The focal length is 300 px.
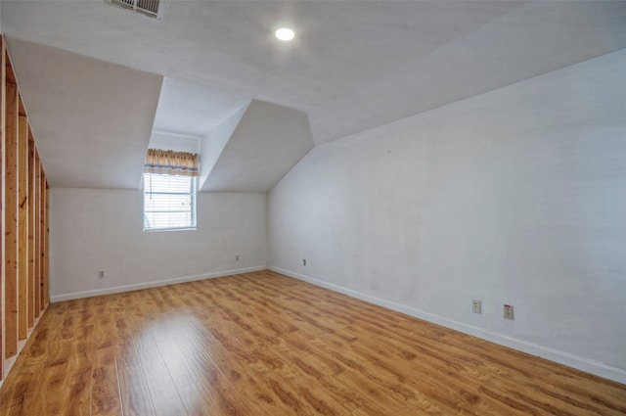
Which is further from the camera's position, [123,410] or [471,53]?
[471,53]

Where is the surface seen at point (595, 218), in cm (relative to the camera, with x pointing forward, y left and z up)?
(220, -210, -8)

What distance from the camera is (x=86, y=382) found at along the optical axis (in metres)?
2.14

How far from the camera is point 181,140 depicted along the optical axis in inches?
203

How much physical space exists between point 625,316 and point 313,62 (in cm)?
305

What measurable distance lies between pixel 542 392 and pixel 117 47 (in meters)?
3.99

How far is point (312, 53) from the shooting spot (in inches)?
97.0

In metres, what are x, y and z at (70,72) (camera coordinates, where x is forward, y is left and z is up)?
(2.53, 2.07, 1.16)

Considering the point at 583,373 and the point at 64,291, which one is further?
the point at 64,291

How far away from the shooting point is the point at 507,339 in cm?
263

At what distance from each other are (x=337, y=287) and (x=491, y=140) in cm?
279

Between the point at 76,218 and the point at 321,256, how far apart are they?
3.61 m

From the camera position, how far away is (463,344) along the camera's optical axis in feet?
8.83

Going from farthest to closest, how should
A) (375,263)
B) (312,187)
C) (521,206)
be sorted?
(312,187) > (375,263) > (521,206)

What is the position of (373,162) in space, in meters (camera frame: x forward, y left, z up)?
(3.88, -0.79, 0.59)

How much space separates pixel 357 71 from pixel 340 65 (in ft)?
0.71

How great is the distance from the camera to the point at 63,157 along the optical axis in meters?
3.50

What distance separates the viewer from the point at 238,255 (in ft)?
19.0

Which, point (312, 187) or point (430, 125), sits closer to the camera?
point (430, 125)

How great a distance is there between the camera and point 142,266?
471 cm

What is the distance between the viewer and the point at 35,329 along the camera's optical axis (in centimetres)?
308

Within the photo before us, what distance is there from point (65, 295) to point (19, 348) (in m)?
1.79

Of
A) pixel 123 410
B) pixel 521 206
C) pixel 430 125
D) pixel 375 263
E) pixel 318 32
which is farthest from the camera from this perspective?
pixel 375 263
